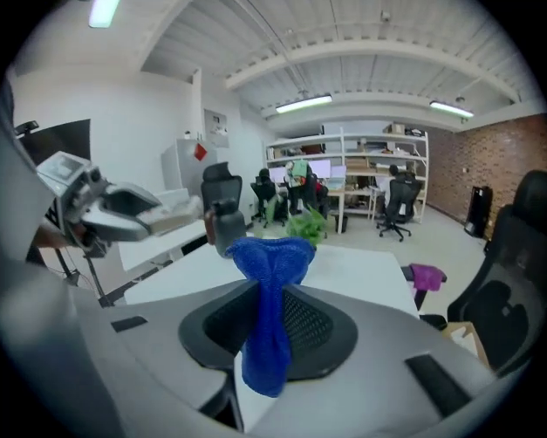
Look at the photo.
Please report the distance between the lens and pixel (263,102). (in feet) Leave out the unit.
8.3
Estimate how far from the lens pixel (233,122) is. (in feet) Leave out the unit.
6.5
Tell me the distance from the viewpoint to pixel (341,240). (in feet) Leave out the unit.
6.4
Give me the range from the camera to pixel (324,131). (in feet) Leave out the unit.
13.6
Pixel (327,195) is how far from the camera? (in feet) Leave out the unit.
6.3
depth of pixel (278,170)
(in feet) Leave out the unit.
9.6
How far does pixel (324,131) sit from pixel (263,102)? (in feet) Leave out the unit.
8.8
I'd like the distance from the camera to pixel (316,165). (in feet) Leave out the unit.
8.1
